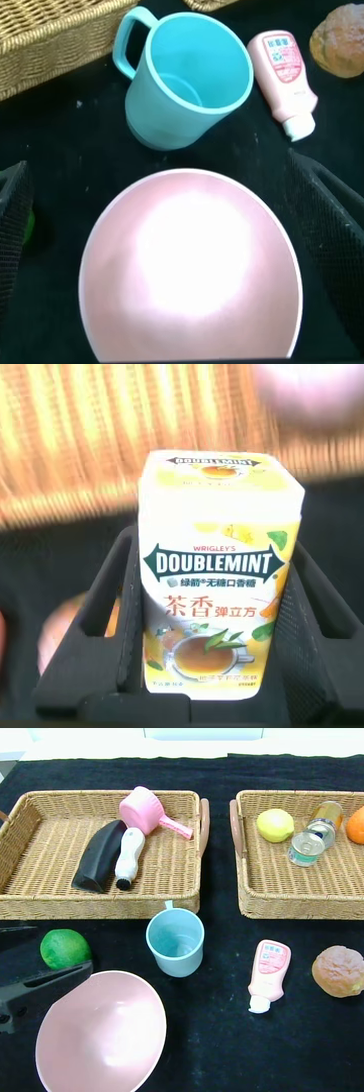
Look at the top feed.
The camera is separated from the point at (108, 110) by 11.9 in.
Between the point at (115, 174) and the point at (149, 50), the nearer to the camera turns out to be the point at (149, 50).
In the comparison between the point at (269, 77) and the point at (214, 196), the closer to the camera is the point at (214, 196).
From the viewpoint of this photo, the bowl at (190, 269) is 11.0 in away.
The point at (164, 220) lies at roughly 10.5 in from the camera.
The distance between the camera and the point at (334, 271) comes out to 3.9 in.
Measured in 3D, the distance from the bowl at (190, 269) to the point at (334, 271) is 7.5 in.
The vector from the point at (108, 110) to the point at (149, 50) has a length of 3.7 in.
